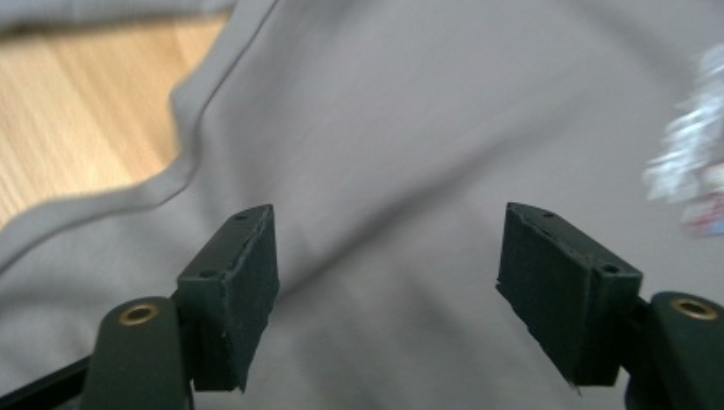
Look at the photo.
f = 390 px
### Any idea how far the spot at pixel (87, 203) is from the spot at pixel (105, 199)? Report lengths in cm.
About 0.6cm, straight-line.

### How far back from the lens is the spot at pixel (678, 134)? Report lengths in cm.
It's roughly 16.8cm from the lens.

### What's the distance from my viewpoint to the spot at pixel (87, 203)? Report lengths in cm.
That's 13.3cm.

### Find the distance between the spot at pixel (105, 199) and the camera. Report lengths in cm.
Roughly 13.4cm.

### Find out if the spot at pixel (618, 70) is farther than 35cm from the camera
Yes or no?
No.

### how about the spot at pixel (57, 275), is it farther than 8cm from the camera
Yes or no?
Yes.

